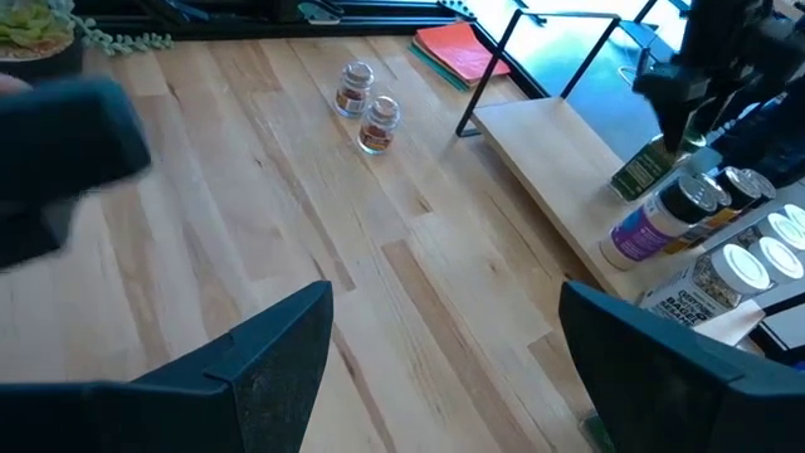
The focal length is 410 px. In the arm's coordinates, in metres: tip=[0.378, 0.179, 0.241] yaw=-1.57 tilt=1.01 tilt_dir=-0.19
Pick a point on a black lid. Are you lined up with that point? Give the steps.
Black lid: pixel (686, 195)
Where the gripper would land if lowered straight down: (326, 442)
Offset right in the image ≈ 0.293 m
Offset up in the image ≈ 0.198 m
Image right, in the arm's axes = (cos(yaw), sin(yaw)) = (cos(-1.57), sin(-1.57)) = (0.001, -1.000)
Image up, in the arm's axes = (-sin(yaw), cos(yaw)) = (1.000, 0.001)
Move = offset right × image right + offset up × image up = 0.293 × (0.001, -1.000) + 0.198 × (1.000, 0.001) = (0.198, -0.293) m
Target = tip + move = (0.378, 0.179) + (0.198, -0.293) = (0.576, -0.114) m
Length of the move = √(0.198² + (-0.293)²) = 0.354 m
Lined up (within 0.02 m)? 0.354 ≥ 0.02, so no
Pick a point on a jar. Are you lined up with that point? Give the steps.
Jar: pixel (725, 277)
Where the gripper would land if lowered straight down: (326, 442)
Offset right in the image ≈ 0.309 m
Offset up in the image ≈ 0.120 m
Image right, in the arm's axes = (cos(yaw), sin(yaw)) = (cos(-1.57), sin(-1.57)) = (0.001, -1.000)
Image up, in the arm's axes = (-sin(yaw), cos(yaw)) = (1.000, 0.001)
Move = offset right × image right + offset up × image up = 0.309 × (0.001, -1.000) + 0.120 × (1.000, 0.001) = (0.120, -0.309) m
Target = tip + move = (0.378, 0.179) + (0.120, -0.309) = (0.498, -0.130) m
Length of the move = √(0.120² + (-0.309)²) = 0.331 m
Lined up (within 0.02 m)? 0.331 ≥ 0.02, so no
